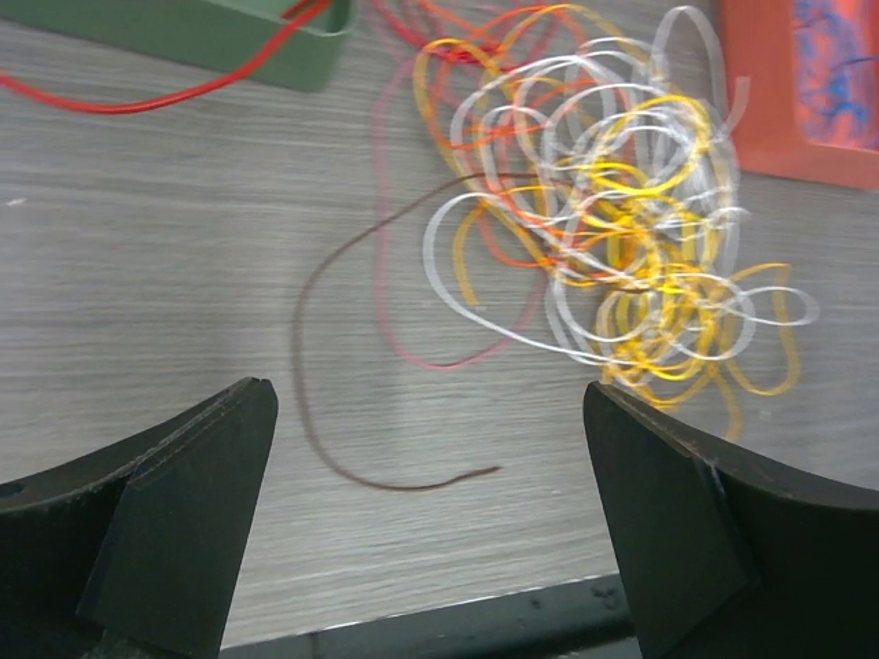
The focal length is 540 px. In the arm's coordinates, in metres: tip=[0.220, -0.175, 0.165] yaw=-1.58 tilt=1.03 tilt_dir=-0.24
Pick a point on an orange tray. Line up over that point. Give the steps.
Orange tray: pixel (758, 35)
Where the gripper would land: (328, 395)
Gap right in the image ≈ 0.292 m
Gap up in the image ≈ 0.257 m
Image right, in the arm's axes = (cos(yaw), sin(yaw)) = (cos(-1.58), sin(-1.58)) = (-0.009, -1.000)
Image up, in the arm's axes = (-sin(yaw), cos(yaw)) = (1.000, -0.009)
Move = gap right × image right + gap up × image up = 0.292 × (-0.009, -1.000) + 0.257 × (1.000, -0.009) = (0.254, -0.294) m
New position = tip + move = (0.220, -0.175) + (0.254, -0.294) = (0.474, -0.469) m
Length of the move = √(0.254² + (-0.294)²) = 0.389 m
Lined up already (within 0.02 m)? 0.389 ≥ 0.02, so no
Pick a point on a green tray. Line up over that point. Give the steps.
Green tray: pixel (214, 35)
Where the gripper would land: (328, 395)
Gap right in the image ≈ -0.064 m
Gap up in the image ≈ 0.163 m
Image right, in the arm's axes = (cos(yaw), sin(yaw)) = (cos(-1.58), sin(-1.58)) = (-0.009, -1.000)
Image up, in the arm's axes = (-sin(yaw), cos(yaw)) = (1.000, -0.009)
Move = gap right × image right + gap up × image up = -0.064 × (-0.009, -1.000) + 0.163 × (1.000, -0.009) = (0.164, 0.063) m
New position = tip + move = (0.220, -0.175) + (0.164, 0.063) = (0.384, -0.112) m
Length of the move = √(0.164² + 0.063²) = 0.176 m
Lined up already (within 0.02 m)? 0.176 ≥ 0.02, so no
